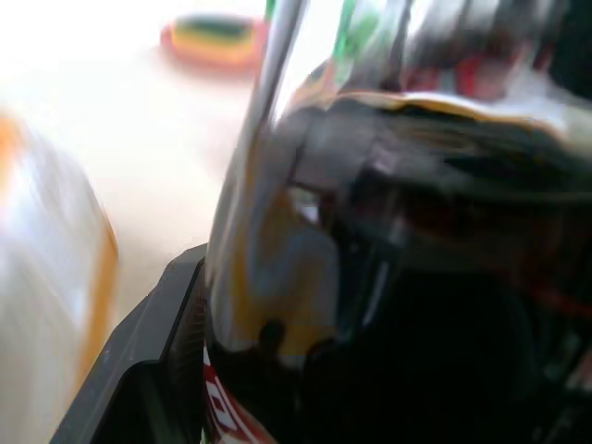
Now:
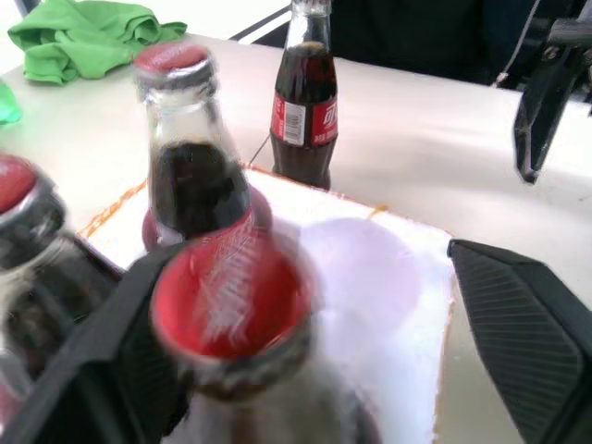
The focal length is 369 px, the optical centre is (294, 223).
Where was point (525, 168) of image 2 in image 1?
out of view
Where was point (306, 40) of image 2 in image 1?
out of view
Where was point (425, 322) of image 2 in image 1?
out of view
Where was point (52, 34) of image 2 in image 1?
out of view
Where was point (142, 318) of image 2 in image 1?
on the gripper
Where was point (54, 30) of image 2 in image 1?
out of view
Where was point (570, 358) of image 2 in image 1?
on the gripper
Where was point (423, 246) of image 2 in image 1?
out of view
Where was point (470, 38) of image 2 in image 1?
out of view
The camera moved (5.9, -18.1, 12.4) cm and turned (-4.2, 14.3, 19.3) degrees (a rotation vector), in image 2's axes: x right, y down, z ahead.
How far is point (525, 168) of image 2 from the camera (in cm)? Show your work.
Same point in image 1: out of view, so can't triangulate
Depth ≈ 13.8 cm
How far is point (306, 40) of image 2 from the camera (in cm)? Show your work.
Same point in image 1: out of view, so can't triangulate
Depth ≈ 25.0 cm
